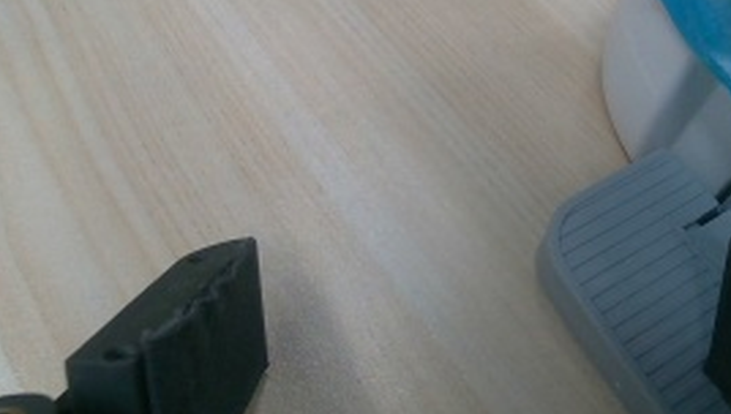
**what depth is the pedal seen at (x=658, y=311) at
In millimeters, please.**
Approx. 89 millimeters

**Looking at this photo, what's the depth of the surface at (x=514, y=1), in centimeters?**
Approx. 16.2 centimeters

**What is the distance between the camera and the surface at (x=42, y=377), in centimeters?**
Approx. 10.7 centimeters

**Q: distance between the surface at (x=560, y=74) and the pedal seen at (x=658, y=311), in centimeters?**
Approx. 7.9 centimeters

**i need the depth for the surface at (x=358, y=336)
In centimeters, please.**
Approx. 11.2 centimeters

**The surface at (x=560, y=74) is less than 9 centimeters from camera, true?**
No

